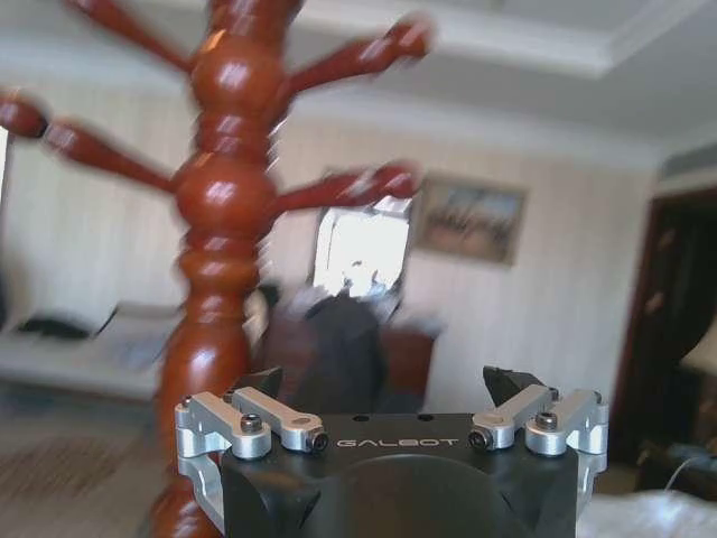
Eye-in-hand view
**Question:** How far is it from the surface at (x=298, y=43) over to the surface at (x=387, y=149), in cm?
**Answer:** 105cm.

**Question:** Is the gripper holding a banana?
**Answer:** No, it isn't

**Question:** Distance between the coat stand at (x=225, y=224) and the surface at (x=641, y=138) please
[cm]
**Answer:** 390cm.

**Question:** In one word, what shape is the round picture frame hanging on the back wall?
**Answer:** Rectangular

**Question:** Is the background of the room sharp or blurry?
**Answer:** It is blurry

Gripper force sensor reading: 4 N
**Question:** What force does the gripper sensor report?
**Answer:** 4 N

